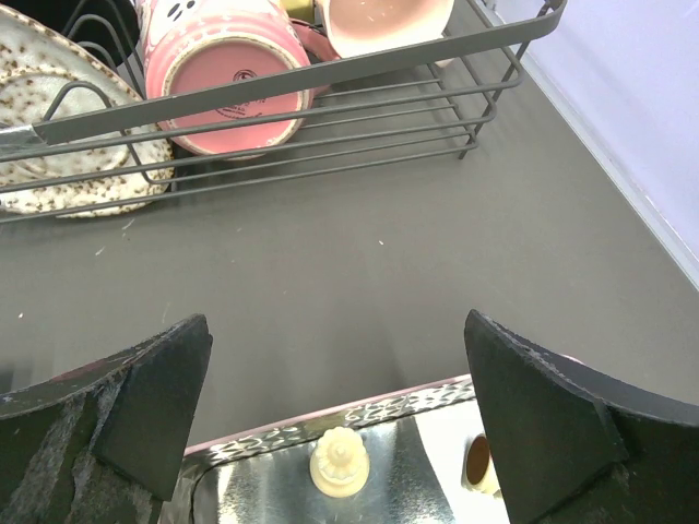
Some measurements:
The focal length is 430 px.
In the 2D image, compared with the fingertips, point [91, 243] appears higher.
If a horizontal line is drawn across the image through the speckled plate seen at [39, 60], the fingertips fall below it.
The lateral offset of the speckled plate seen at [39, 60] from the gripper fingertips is 5.7 inches to the left.
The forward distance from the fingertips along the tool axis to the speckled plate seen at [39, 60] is 5.0 inches.
